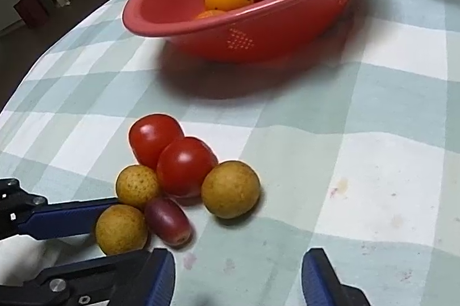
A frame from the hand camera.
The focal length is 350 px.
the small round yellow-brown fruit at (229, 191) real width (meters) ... 0.027
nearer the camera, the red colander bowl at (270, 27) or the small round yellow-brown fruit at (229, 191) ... small round yellow-brown fruit
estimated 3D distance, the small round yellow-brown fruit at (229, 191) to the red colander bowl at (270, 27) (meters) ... 0.101
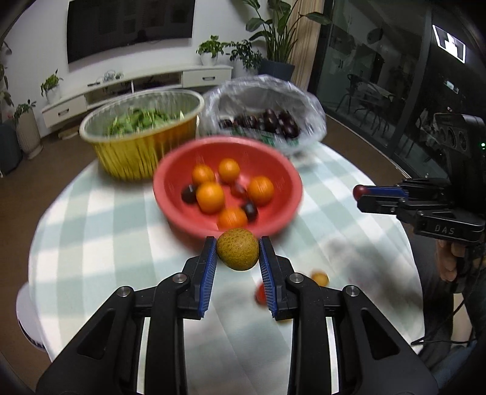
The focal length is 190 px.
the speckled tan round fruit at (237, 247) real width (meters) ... 0.026
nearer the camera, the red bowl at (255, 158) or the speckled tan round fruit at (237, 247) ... speckled tan round fruit
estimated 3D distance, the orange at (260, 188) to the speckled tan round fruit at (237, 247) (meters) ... 0.165
